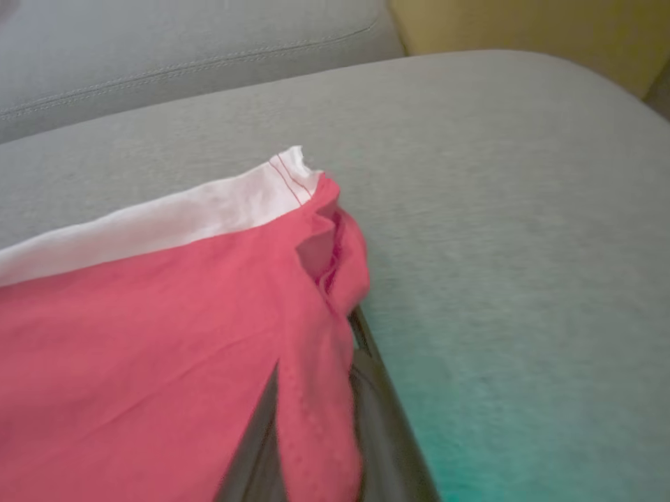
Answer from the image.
Input: Camera distance of the point at 445,55, in m? Answer in a sentence.
Output: I'd estimate 0.273 meters.
Input: Camera distance of the point at 185,277, in m? Answer in a sentence.
Output: I'd estimate 0.138 meters.
Input: Camera distance of the point at 434,288, in m? Answer in a sentence.
Output: I'd estimate 0.139 meters.
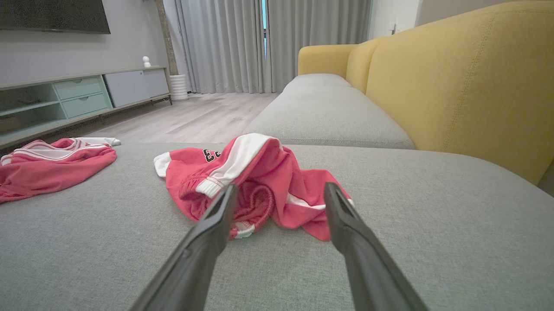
Input: Camera distance of the point at 40,209, in m? Answer in a sentence.
Output: I'd estimate 0.294 meters.
Input: Camera distance of the point at 53,96, in m? Answer in a sentence.
Output: I'd estimate 1.606 meters.
Input: Camera distance of the point at 102,58, in m? Answer in a sentence.
Output: I'd estimate 2.262 meters.
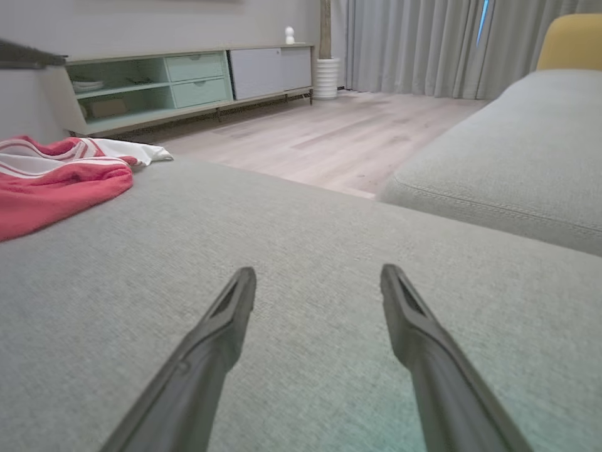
Input: Camera distance of the point at 313,139, in m? Answer in a sentence.
Output: I'd estimate 1.966 meters.
Input: Camera distance of the point at 14,313, in m? Answer in a sentence.
Output: I'd estimate 0.180 meters.
Input: Camera distance of the point at 66,116, in m? Answer in a sentence.
Output: I'd estimate 1.756 meters.
